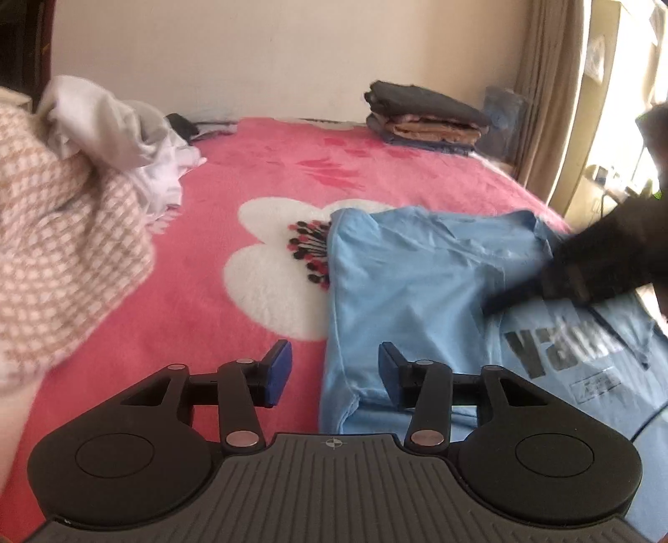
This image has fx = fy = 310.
**Question:** I'd like the distance from the camera to the spot at pixel (89, 387). Tell me briefly.
**Answer:** Depth: 14.0cm.

**Question:** Is there a white garment in this image? Return a boolean.
**Answer:** true

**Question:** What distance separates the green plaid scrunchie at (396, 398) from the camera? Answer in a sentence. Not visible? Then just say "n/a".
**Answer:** n/a

**Question:** Any idea how far the spot at pixel (115, 235) is from the light blue T-shirt at (417, 292)? Tell me briefly. Not visible? Then just say "n/a".
**Answer:** Roughly 24.7cm.

**Question:** Work out how far the spot at pixel (456, 305) is from the camera's viewpoint. Tell me briefly.
**Answer:** Roughly 24.4cm from the viewpoint.

**Question:** Check whether the camera can see a pink blanket. Return a boolean.
**Answer:** true

